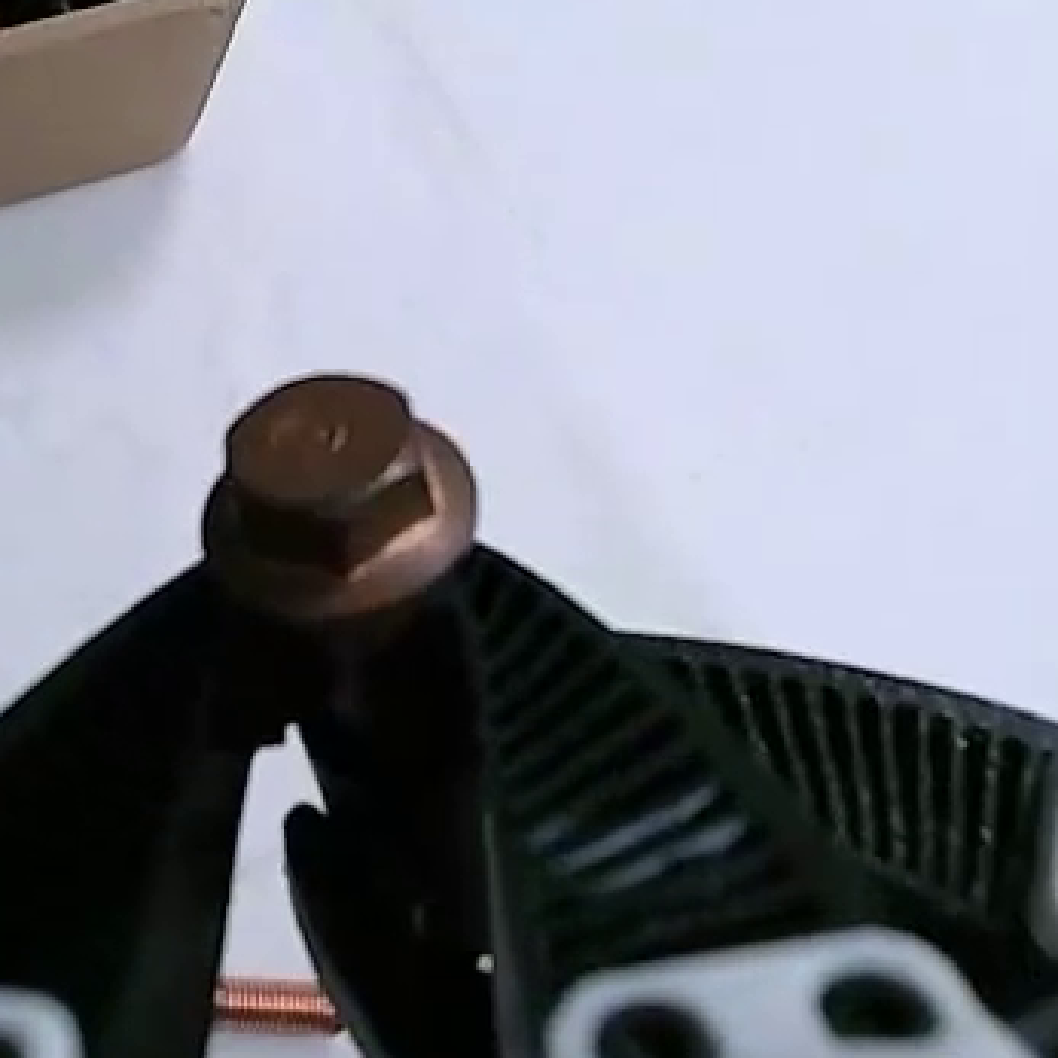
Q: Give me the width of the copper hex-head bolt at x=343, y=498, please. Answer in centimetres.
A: I'd put it at 2.1 cm.
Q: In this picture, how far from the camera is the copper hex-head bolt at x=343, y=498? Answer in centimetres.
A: Estimated at 11.1 cm.
